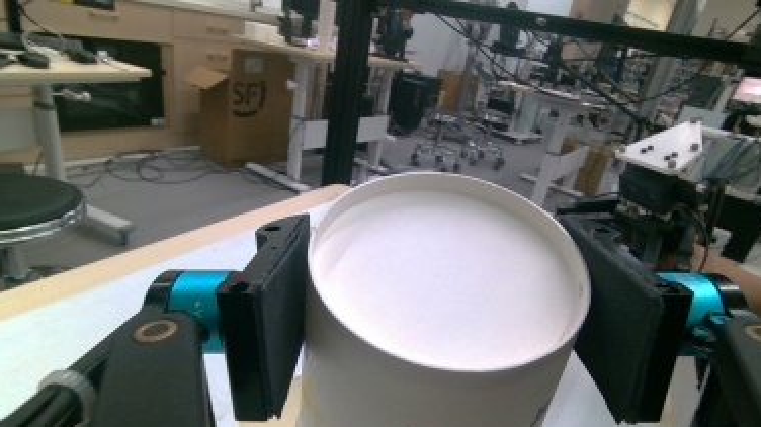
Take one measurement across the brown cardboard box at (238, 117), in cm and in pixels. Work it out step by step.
Physical span ≈ 65.0 cm
Opposite edges: (238, 49), (238, 164)
Apparent span = 164 - 49 = 115 px
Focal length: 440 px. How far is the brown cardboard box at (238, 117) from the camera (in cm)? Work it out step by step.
Depth = focal length × physical span / apparent span = 440 × 65.0 / 115 = 248.7 cm
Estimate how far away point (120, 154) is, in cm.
252.4
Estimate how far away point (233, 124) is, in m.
2.533
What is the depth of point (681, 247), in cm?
31.8
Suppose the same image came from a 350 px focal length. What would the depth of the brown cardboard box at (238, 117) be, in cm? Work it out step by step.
Depth = focal length × physical span / apparent span = 350 × 65.0 / 115 = 197.8 cm
